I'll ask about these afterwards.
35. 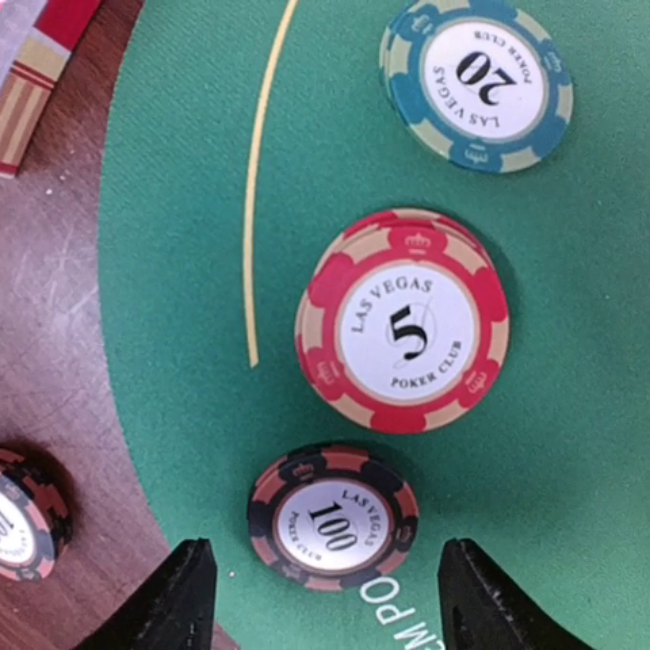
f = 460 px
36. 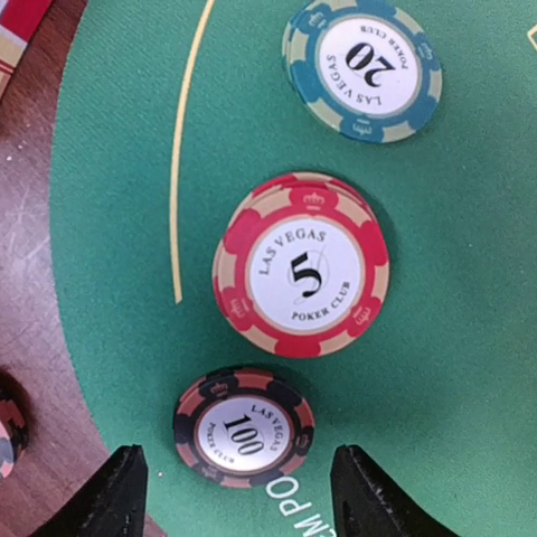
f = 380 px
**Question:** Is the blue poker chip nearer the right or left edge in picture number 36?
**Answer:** right

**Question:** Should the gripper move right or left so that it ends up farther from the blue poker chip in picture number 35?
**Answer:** left

